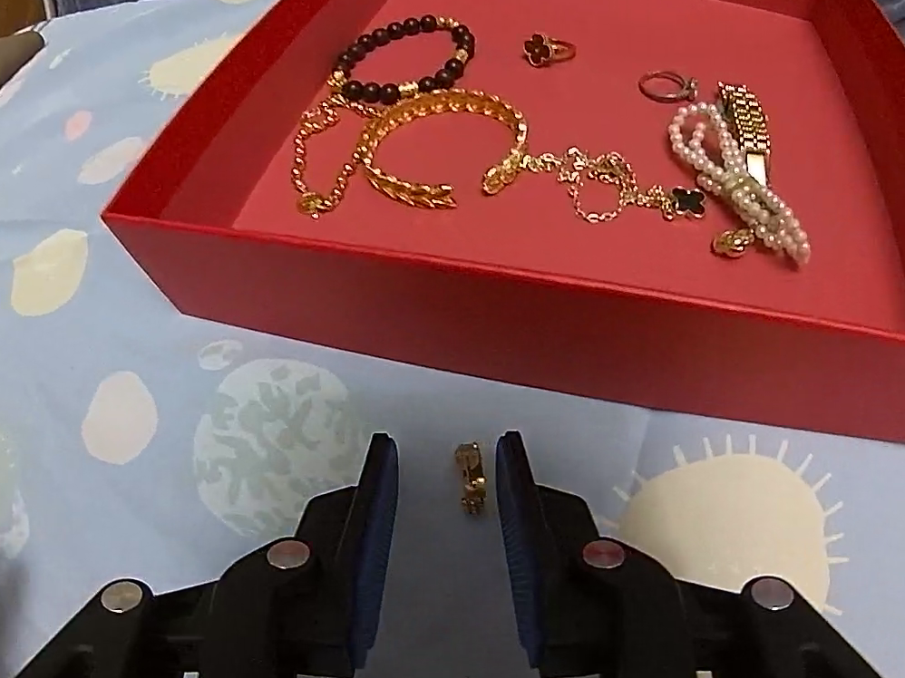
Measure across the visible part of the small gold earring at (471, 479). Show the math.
Actual size ≈ 1.7 cm
Edges: (466, 443), (477, 514)
Apparent size = √((477 - 466)² + (514 - 443)²) = 72 px
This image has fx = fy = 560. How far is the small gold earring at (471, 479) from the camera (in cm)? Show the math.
Distance = focal length · actual size / apparent size = 560 · 1.7 / 72 = 13.2 cm
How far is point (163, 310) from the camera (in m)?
0.168
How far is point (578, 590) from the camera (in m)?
0.074
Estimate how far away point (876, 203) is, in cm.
15.7
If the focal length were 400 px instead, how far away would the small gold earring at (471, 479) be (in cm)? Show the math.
Distance = focal length · actual size / apparent size = 400 · 1.7 / 72 = 9.4 cm
